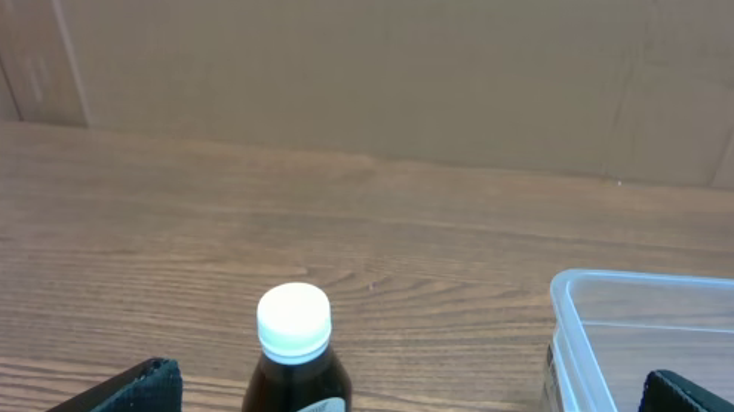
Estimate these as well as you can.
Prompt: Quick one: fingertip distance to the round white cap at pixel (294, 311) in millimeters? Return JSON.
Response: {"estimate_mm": 110}

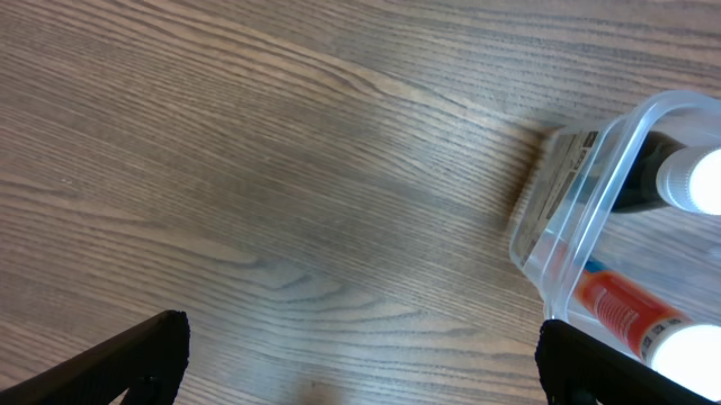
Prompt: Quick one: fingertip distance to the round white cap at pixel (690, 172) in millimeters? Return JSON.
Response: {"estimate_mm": 161}

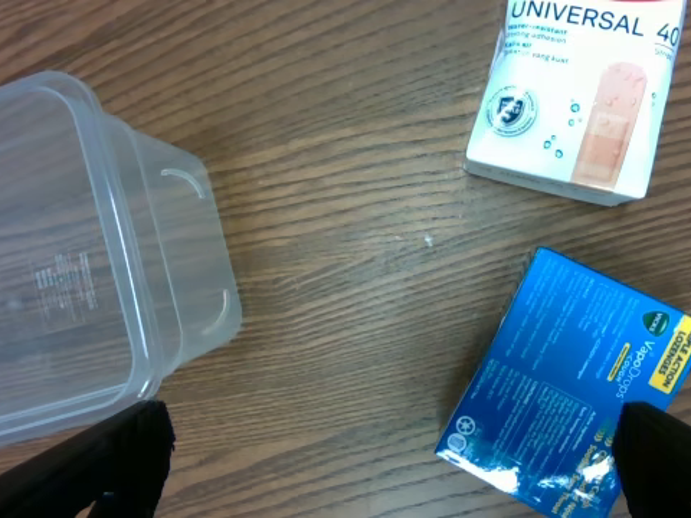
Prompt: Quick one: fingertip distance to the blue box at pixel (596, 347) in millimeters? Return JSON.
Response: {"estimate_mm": 147}

